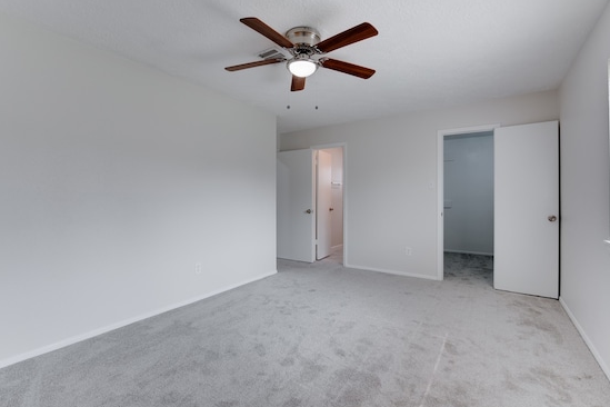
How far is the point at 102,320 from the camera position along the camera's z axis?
7.89ft

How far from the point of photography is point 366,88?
10.8ft

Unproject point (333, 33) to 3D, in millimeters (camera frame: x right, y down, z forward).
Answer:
(208, -1247, 2167)

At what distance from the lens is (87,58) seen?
7.47ft

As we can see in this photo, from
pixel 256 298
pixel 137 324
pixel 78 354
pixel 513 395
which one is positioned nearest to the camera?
pixel 513 395

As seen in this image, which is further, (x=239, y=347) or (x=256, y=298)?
(x=256, y=298)

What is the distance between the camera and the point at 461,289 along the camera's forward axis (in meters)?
3.69

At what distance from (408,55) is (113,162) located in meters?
2.68

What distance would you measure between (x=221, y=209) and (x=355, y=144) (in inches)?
93.7

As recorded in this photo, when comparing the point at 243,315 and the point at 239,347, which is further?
the point at 243,315

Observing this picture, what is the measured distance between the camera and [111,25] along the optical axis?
2032mm

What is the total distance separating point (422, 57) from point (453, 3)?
28.0 inches

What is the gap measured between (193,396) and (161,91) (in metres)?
2.59

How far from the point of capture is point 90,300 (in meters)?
2.33

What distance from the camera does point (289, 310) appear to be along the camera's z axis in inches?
116

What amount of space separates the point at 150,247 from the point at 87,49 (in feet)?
5.70

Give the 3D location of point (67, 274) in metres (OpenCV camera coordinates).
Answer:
(-1.82, 0.54, 2.19)

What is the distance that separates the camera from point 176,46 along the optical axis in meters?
2.33

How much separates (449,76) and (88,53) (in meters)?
3.26

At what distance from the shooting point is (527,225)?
3.50 m

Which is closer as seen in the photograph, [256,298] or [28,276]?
[28,276]

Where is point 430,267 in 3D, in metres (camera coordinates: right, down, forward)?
(1.71, 0.87, 4.16)

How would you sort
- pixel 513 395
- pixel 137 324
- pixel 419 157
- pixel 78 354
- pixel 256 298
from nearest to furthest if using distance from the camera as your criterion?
pixel 513 395, pixel 78 354, pixel 137 324, pixel 256 298, pixel 419 157
